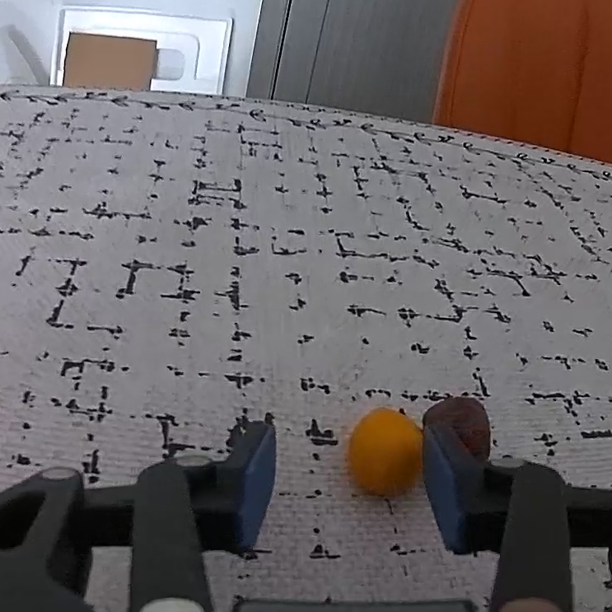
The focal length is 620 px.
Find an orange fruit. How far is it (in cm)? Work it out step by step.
Location: (383, 455)
Opposite edges: (384, 408), (384, 496)
Size in pixels = 496 - 408 = 88 px
True size ~ 2.6 cm
Distance = focal length * true size / size in pixels = 620 * 2.6 / 88 = 18.3 cm
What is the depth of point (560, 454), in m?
0.203
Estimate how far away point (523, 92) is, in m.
0.664
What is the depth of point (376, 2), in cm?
147.1
